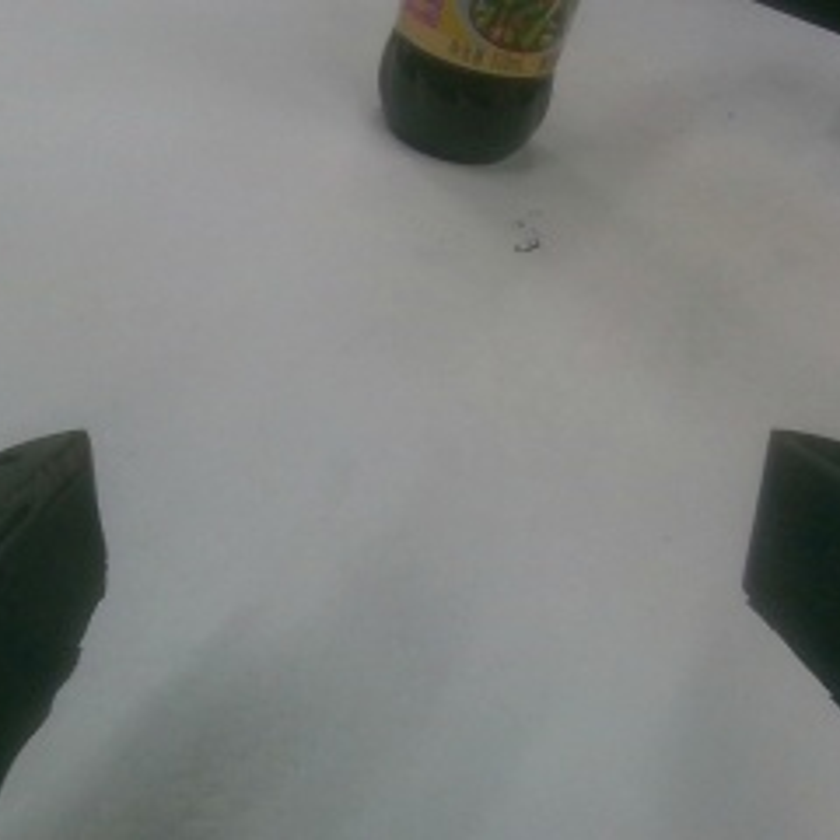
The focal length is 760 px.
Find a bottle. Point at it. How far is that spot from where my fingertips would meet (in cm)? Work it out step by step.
Where the fingertips would meet: pixel (415, 470), depth ≈ 11.4 cm
Bottle: pixel (470, 54), depth ≈ 25.2 cm
Ahead = object depth - fingertip depth = 25.2 - 11.4 = 13.8 cm
Right of the fingertips ≈ 3.0 cm
Down from the fingertips ≈ -12.9 cm
Distance = sqrt(ahead^2 + right^2 + down^2) = sqrt(13.8^2 + 3.0^2 + (-12.9)^2) = 19.1 cm
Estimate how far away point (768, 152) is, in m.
0.353
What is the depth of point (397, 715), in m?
0.138
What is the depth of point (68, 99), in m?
0.266
